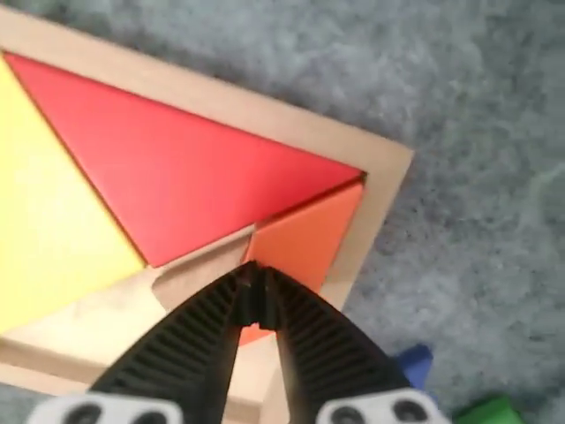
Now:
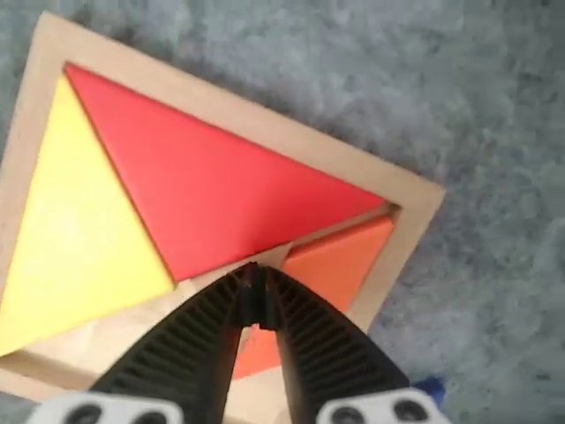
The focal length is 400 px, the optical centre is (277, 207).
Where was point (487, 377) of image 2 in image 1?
[477, 341]
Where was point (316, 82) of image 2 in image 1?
[265, 45]
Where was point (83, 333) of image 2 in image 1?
[63, 321]
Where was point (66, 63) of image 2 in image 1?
[2, 50]
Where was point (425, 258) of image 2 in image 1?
[400, 224]
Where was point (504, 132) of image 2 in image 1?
[475, 82]
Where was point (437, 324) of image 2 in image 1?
[419, 291]
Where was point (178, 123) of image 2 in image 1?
[120, 101]
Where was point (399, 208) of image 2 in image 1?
[366, 174]
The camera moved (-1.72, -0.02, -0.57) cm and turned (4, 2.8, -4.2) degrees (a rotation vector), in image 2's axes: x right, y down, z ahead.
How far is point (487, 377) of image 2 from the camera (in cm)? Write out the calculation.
Same point in image 1: (477, 341)
Lens distortion: small
Corrected for the turn = (477, 341) rotated by (-4, -2.8, 4.2) degrees = (447, 383)
Parallax in x = 447 − 487 = -40 px
Pixels from centre = 447 − 277 = 170 px
Depth = (focal length × move right − pixels from centre × move ahead) ÷ parallax = (400 × (-1.72) − 170 × (-0.57)) ÷ (-40) = (-688 − (-96.9)) ÷ (-40) = -591.1 ÷ (-40) = 14.8 cm
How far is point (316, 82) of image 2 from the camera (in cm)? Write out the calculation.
Same point in image 1: (265, 45)
Lens distortion: small
Corrected for the turn = (265, 45) rotated by (-4, -2.8, 4.2) degrees = (257, 75)
Parallax in x = 257 − 316 = -59 px
Pixels from centre = 257 − 277 = -20 px
Depth = (focal length × move right − pixels from centre × move ahead) ÷ parallax = (400 × (-1.72) − (-20) × (-0.57)) ÷ (-59) = (-688 − 11.4) ÷ (-59) = -699.4 ÷ (-59) = 11.9 cm
